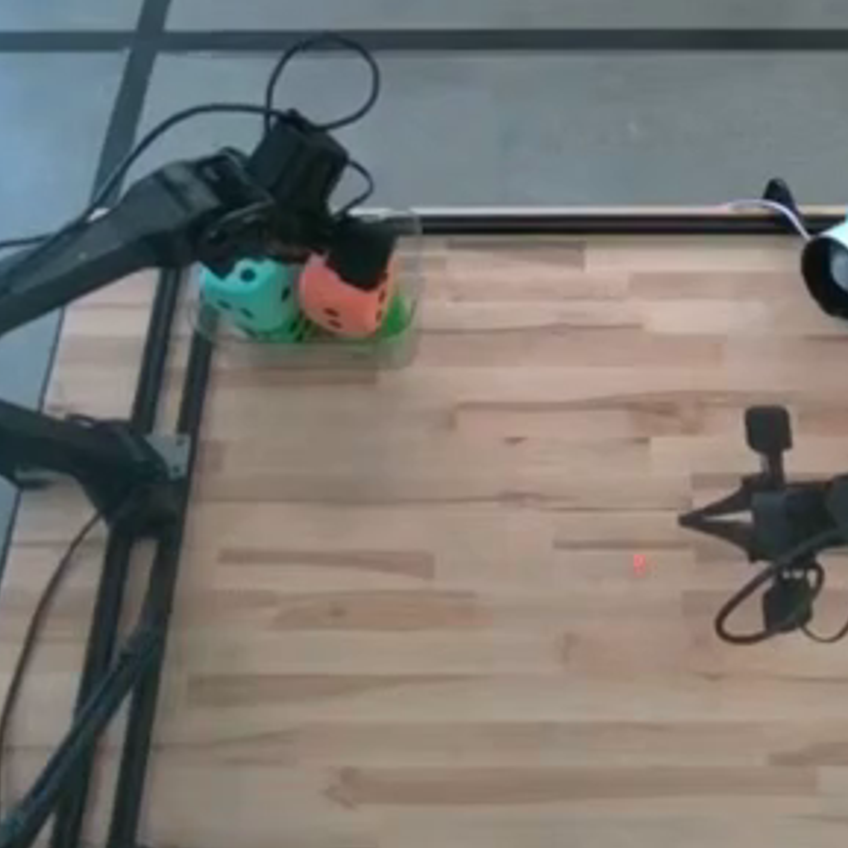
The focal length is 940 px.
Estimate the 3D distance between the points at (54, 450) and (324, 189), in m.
0.334
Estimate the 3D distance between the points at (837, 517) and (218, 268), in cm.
55.6
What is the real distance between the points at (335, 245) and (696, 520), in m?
0.429
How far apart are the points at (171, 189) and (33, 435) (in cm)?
24.7
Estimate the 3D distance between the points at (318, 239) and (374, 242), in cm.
5.9
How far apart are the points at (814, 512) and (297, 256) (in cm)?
52.9
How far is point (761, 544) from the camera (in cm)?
72.5
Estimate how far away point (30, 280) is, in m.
0.681
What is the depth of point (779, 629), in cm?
76.2
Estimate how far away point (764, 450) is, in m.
0.773
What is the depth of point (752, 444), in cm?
77.8
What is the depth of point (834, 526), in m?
0.747
